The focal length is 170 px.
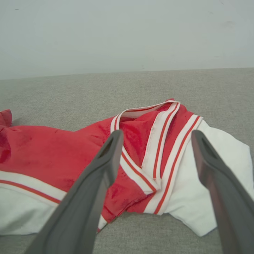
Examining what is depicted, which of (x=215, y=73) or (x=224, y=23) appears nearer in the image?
(x=215, y=73)

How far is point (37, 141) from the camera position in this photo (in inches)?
9.54

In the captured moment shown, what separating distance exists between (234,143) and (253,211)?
0.181m

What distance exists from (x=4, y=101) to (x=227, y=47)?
62.1cm

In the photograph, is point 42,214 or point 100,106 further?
point 100,106

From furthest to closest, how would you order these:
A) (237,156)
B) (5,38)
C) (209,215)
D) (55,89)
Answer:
1. (5,38)
2. (55,89)
3. (237,156)
4. (209,215)

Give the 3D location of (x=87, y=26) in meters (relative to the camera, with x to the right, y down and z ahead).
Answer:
(-0.122, -0.320, 0.563)

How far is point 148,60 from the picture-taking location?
586 mm

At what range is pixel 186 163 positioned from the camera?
0.207m

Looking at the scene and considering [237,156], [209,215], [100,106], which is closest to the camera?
[209,215]

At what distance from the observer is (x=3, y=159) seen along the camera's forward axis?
0.778 ft

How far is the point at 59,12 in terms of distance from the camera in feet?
1.830

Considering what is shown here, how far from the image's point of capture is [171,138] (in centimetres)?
22.8

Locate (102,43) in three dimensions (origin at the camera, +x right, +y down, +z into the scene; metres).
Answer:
(-0.081, -0.279, 0.589)

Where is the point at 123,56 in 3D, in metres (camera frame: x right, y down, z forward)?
(-0.012, -0.245, 0.599)

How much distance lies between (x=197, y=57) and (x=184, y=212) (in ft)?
1.701

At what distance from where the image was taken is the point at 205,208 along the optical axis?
0.555 feet

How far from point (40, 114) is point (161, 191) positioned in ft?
0.905

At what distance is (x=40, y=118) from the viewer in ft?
1.120

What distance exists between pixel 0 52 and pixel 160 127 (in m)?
0.756

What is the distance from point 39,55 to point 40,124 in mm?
463

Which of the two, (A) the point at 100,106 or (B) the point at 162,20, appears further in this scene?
(B) the point at 162,20

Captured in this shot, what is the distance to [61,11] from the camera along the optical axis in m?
0.553
